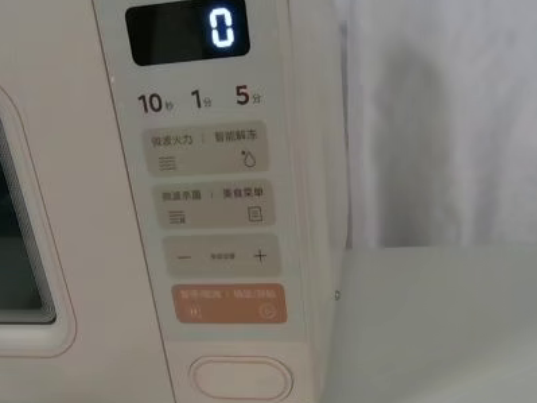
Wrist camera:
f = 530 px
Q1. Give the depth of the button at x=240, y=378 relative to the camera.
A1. about 288 mm

